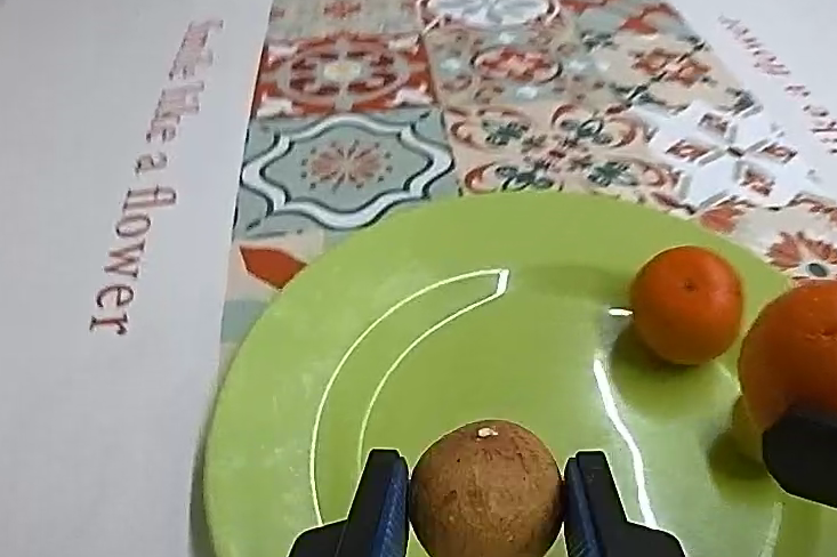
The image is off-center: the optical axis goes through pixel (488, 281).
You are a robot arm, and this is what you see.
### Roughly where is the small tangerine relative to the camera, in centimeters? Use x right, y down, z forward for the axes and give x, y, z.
(6.5, 0.5, 22.2)

